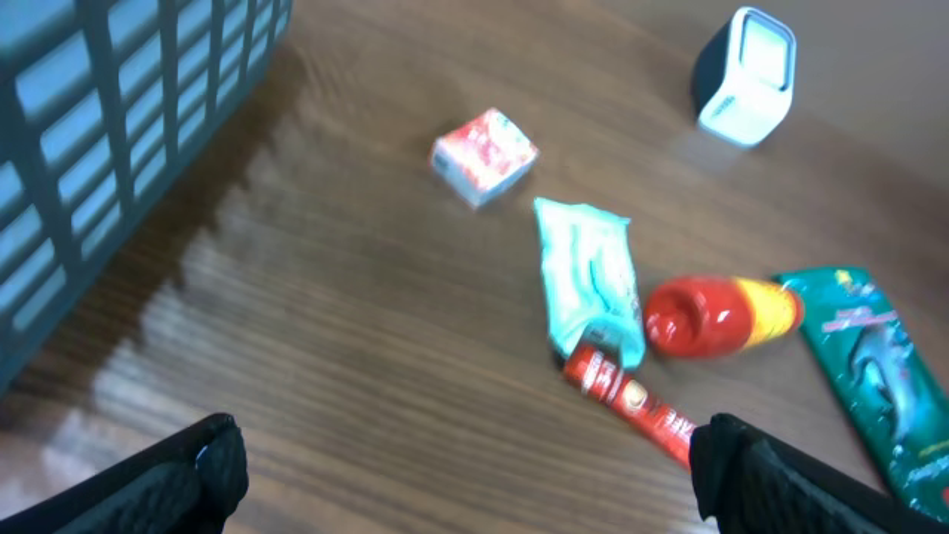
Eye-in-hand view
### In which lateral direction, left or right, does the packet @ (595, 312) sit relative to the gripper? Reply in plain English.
Pretty sure it's right.

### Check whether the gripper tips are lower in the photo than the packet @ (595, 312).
Yes.

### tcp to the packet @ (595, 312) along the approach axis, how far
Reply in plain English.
194mm in the pointing direction.

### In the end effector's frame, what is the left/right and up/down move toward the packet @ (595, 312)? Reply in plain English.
It's 77mm to the right and 88mm down.

